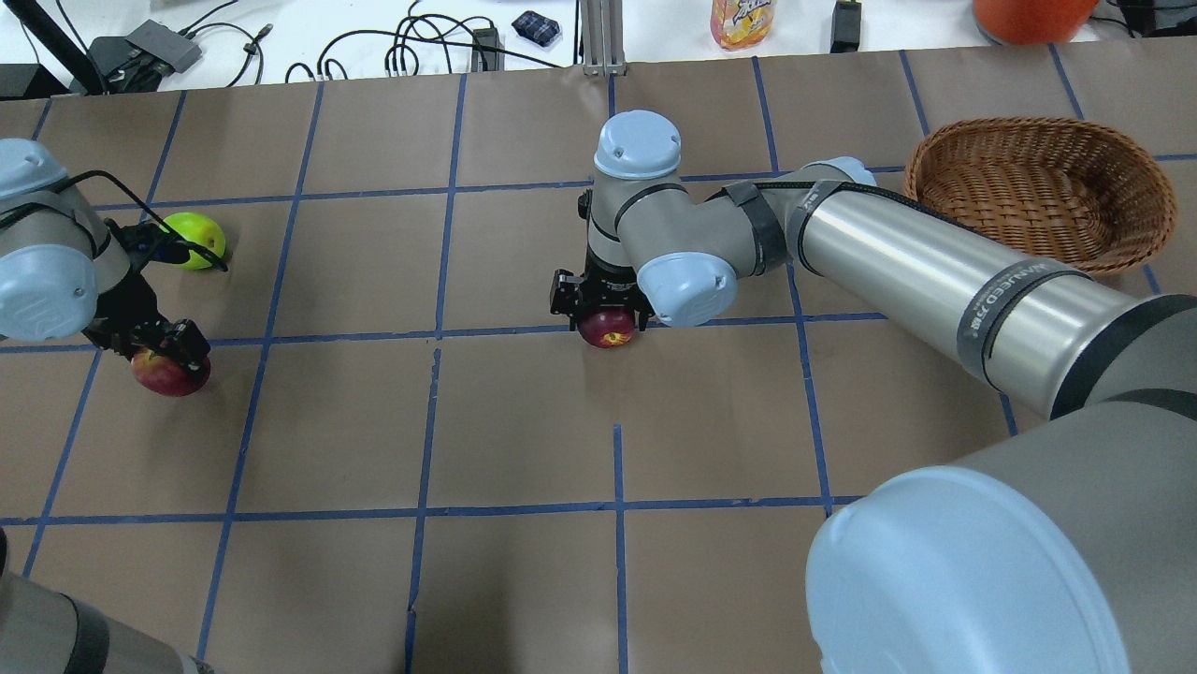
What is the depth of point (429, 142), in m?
1.036
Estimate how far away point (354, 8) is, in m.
1.286
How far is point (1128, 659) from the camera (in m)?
0.186
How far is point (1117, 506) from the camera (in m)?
0.207
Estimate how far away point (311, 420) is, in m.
0.856
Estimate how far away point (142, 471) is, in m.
0.837
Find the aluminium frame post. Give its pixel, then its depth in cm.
(601, 21), 97.7 cm
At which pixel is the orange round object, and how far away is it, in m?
(1016, 21), 1.099 m
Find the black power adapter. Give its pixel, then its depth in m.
(846, 18), 1.166 m
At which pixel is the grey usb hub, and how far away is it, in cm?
(176, 50), 122.6 cm
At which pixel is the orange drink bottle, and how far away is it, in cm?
(734, 24), 115.4 cm
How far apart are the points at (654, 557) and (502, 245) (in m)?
0.476
